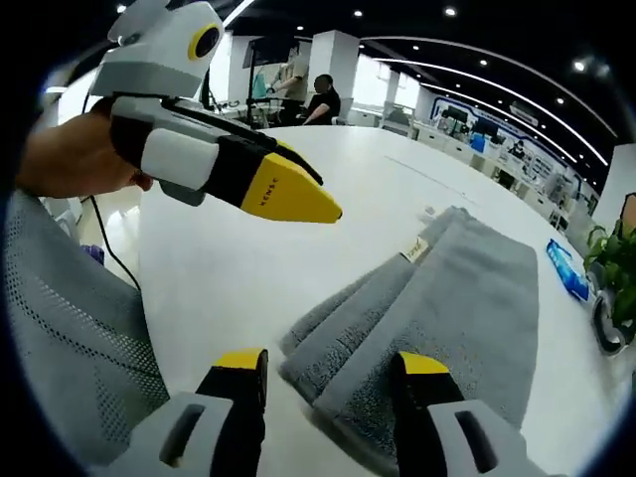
1. Tell me the distance from the viewpoint to the towel located at <447, 318>. Reply in plain English.
The distance from the camera to the towel located at <447, 318> is 14.1 cm.
2. Which sits closer to the camera, the spot at <301, 432> or the spot at <446, 180>, in this frame? Reply in plain English.
Comparing the spot at <301, 432> and the spot at <446, 180>, the smaller distance from the camera belongs to the spot at <301, 432>.
3. Check which of the spot at <443, 376> and the spot at <319, 168> is farther from the camera. Reply in plain English.
For the spot at <443, 376> versus the spot at <319, 168>, the deeper object is the spot at <319, 168>.
4. Please report the distance between the lens and the spot at <174, 232>. Reply in plain English.
The z-distance from the camera to the spot at <174, 232> is 19.8 cm.
5. the camera and the spot at <382, 296> less than 9 cm apart?
No
6. Next, the distance between the towel located at <447, 318> and the spot at <174, 232>. Reply in plain English.
The distance separating the towel located at <447, 318> and the spot at <174, 232> is roughly 29.0 cm.
7. What is the distance between the camera and the spot at <447, 277>? Reply in plain English.
Relative to the camera, the spot at <447, 277> sits at a depth of 17.2 cm.
